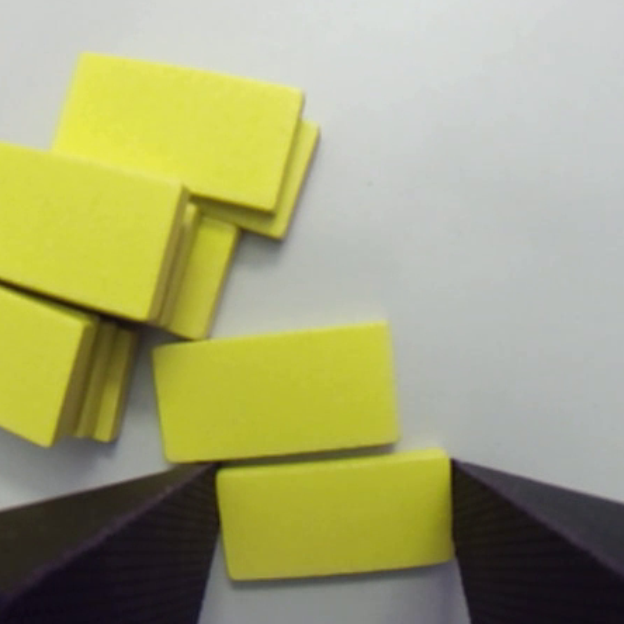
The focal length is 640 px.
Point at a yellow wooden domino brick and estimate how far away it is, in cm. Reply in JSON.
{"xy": [280, 394], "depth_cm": 10.9}
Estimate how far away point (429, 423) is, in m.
0.114
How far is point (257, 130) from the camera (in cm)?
10.2
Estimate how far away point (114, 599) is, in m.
0.078
